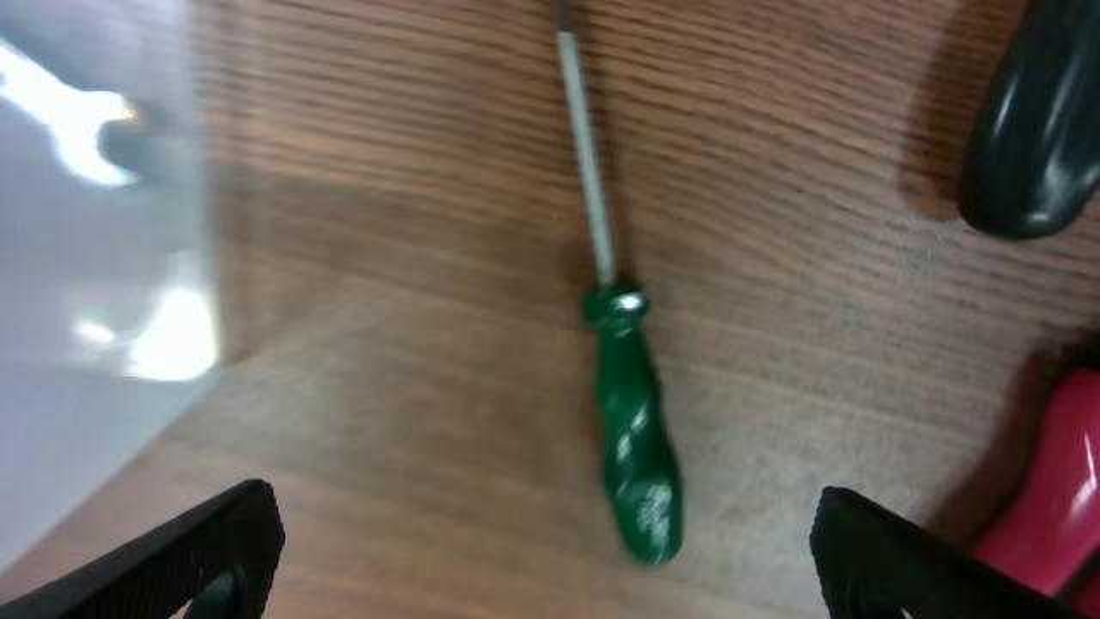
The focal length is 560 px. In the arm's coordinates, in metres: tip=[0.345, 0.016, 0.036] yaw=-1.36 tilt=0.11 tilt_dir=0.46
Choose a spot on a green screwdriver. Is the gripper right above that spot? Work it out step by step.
Green screwdriver: pixel (628, 437)
Where the gripper would land: (551, 384)
Gap right in the image ≈ 0.018 m
Gap up in the image ≈ -0.006 m
Image right, in the arm's axes = (cos(yaw), sin(yaw)) = (cos(-1.36), sin(-1.36)) = (0.209, -0.978)
Image up, in the arm's axes = (-sin(yaw), cos(yaw)) = (0.978, 0.209)
Move = gap right * image right + gap up * image up = 0.018 * (0.209, -0.978) + (-0.006) * (0.978, 0.209) = (-0.002, -0.019) m
New position = tip + move = (0.345, 0.016) + (-0.002, -0.019) = (0.343, -0.003) m
Distance to move = sqrt((-0.002)^2 + (-0.019)^2) = 0.019 m
Lined up (within 0.02 m)? 0.019 < 0.02, so yes
